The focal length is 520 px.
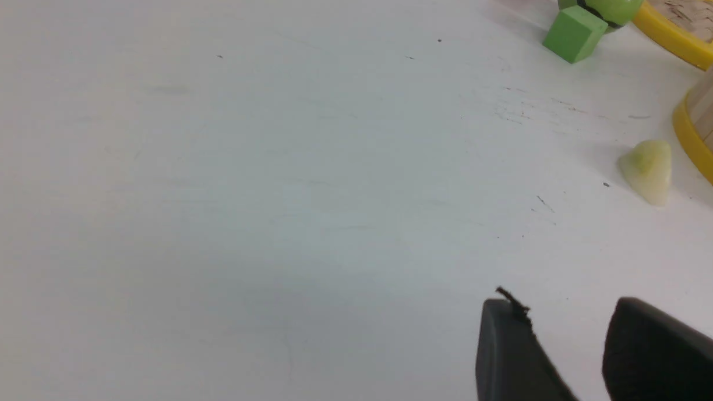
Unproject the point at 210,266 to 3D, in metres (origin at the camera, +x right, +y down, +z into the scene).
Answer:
(-0.065, 0.029, 0.235)

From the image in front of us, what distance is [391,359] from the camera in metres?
0.224

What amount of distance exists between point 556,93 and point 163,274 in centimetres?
34.2

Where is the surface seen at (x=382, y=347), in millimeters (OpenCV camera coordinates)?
(11, 64, 227)

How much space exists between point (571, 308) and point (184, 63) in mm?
270

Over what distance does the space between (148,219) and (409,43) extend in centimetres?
26.7

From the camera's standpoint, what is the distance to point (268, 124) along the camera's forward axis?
1.030 feet

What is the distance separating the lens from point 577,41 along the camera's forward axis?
1.528 ft

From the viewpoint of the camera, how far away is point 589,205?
1.105 feet

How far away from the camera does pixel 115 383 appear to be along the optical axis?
0.191 metres

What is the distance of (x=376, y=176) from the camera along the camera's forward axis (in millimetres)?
305

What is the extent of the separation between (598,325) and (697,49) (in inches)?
16.42

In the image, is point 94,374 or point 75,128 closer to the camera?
point 94,374

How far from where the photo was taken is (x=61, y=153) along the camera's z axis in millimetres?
260

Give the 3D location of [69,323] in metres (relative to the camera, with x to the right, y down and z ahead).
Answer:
(-0.110, 0.047, 0.203)

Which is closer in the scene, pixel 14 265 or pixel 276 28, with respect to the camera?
pixel 14 265

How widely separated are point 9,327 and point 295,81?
0.717 feet

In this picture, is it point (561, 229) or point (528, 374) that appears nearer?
point (528, 374)

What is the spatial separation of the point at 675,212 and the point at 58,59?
0.401 meters

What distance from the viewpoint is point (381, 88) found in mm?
373

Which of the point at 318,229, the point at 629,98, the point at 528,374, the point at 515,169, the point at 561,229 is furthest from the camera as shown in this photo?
the point at 629,98

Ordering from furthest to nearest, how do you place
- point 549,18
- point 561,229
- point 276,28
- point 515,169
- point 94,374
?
point 549,18, point 276,28, point 515,169, point 561,229, point 94,374

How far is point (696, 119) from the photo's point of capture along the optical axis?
0.418 m
